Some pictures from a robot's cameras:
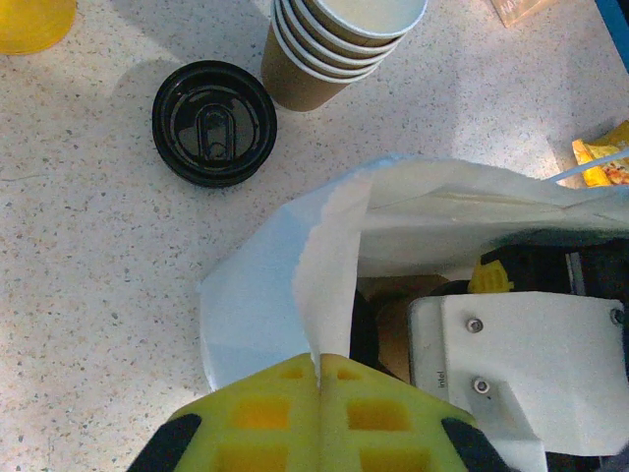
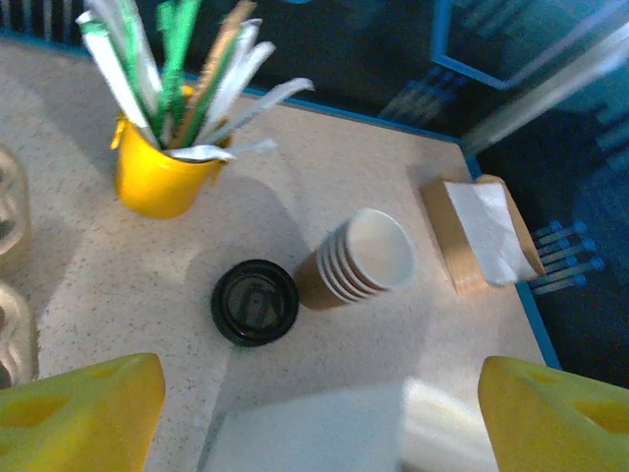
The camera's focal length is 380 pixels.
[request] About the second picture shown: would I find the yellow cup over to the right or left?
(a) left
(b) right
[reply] a
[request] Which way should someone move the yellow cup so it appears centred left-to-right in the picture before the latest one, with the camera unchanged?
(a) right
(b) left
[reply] a
